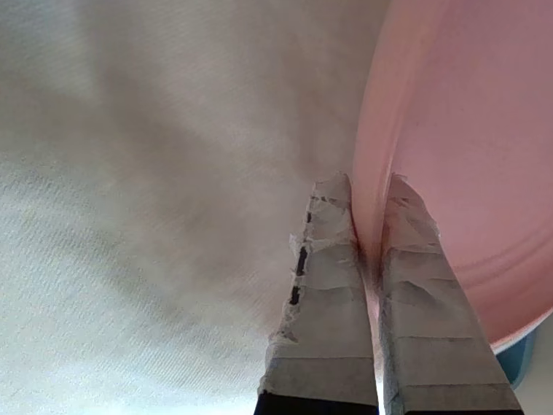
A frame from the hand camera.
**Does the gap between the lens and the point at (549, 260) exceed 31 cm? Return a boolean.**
False

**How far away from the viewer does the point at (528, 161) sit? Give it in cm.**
18.5 cm

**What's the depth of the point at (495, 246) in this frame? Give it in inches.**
7.7 in

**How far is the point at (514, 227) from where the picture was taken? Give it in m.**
0.196 m

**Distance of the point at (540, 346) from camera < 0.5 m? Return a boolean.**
True

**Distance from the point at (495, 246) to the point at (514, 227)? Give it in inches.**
0.5 in

